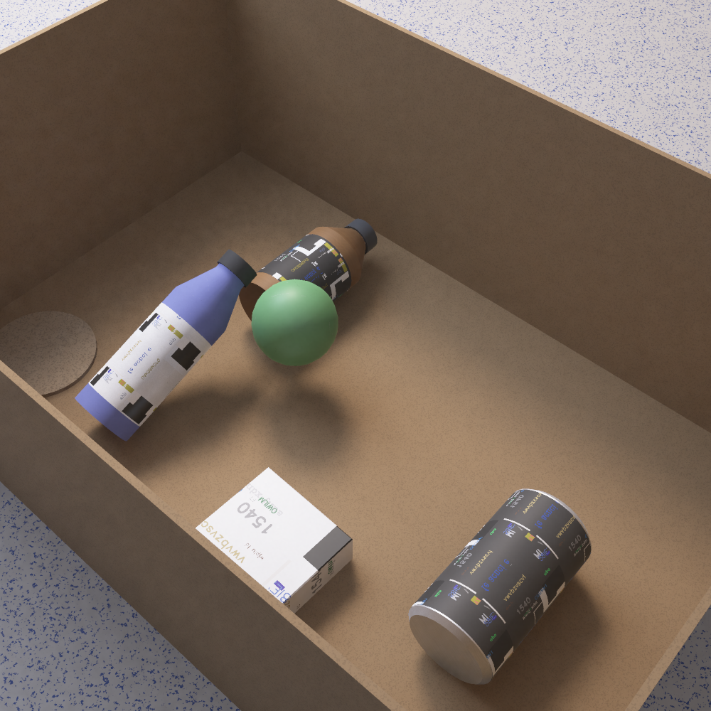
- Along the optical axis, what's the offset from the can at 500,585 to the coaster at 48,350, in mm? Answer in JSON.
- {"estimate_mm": 199}
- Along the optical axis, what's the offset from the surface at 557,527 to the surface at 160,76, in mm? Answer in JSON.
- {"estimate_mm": 206}
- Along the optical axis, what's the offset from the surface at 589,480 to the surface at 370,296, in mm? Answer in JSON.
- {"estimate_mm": 120}
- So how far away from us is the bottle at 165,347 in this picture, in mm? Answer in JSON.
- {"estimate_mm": 708}
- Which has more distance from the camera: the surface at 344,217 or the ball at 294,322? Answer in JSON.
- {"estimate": "surface at 344,217"}
